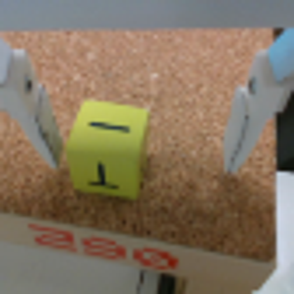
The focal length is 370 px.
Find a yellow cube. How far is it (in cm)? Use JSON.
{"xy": [106, 145], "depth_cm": 16.2}
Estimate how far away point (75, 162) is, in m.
0.17
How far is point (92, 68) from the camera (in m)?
0.25
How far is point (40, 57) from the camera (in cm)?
25.5
